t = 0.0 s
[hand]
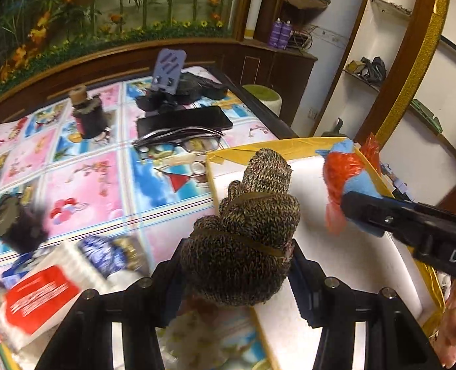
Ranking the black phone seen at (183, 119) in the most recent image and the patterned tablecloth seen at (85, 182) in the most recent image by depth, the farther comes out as the black phone.
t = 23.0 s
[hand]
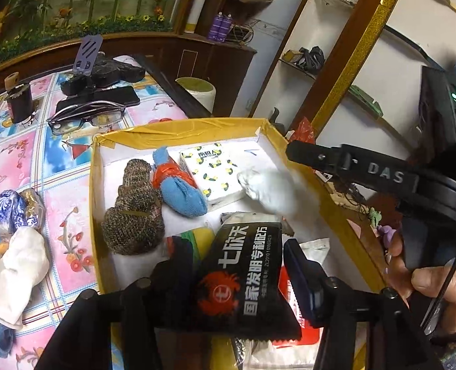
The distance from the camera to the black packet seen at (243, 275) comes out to 0.098 metres.
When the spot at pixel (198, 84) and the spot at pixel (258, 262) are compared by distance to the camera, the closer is the spot at pixel (258, 262).
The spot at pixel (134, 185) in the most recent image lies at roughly 0.162 metres from the camera.
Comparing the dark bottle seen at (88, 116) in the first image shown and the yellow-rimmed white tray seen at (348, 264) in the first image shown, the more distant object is the dark bottle.
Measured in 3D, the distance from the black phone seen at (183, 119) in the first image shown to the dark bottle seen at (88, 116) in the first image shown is 0.172 metres.
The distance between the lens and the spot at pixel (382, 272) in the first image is 0.185 metres.
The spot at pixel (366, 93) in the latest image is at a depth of 0.846 metres.
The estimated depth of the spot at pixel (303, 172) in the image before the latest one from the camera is 0.283 metres.
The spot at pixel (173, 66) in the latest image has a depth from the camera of 1.216 metres.
